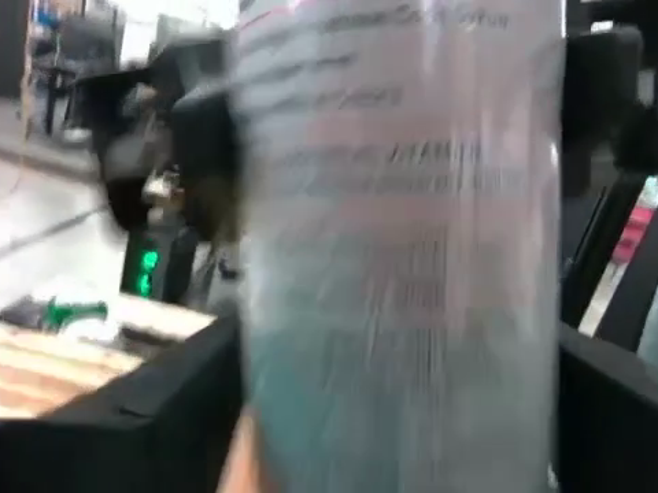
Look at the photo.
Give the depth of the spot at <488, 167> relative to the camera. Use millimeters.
It's roughly 65 millimeters from the lens.
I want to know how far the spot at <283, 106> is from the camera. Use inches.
That's 2.8 inches.
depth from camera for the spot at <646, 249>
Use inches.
Depth: 104.8 inches.
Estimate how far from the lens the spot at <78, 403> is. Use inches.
2.5 inches or so.
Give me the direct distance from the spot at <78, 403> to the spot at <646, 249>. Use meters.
I'd say 3.277 meters.
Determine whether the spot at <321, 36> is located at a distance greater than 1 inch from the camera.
yes
